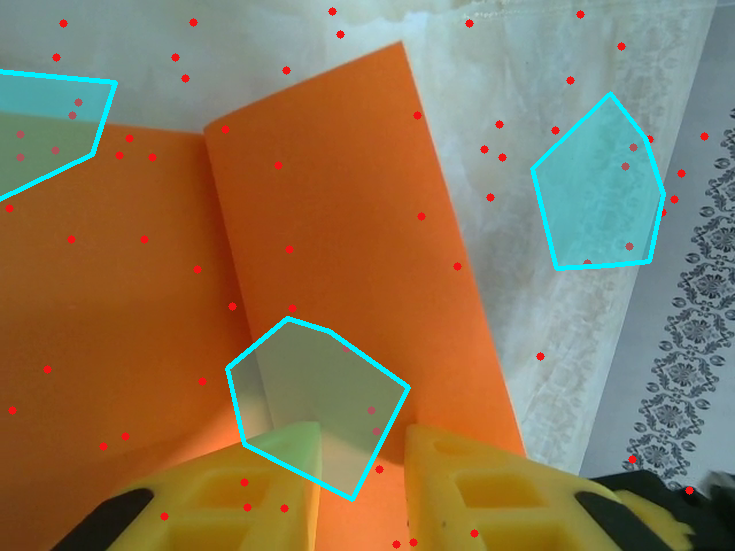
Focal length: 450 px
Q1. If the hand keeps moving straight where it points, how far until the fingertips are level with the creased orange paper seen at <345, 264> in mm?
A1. The forward distance from the fingertips along the tool axis to the creased orange paper seen at <345, 264> is 7 millimetres.

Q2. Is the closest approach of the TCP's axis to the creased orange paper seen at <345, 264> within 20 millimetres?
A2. No

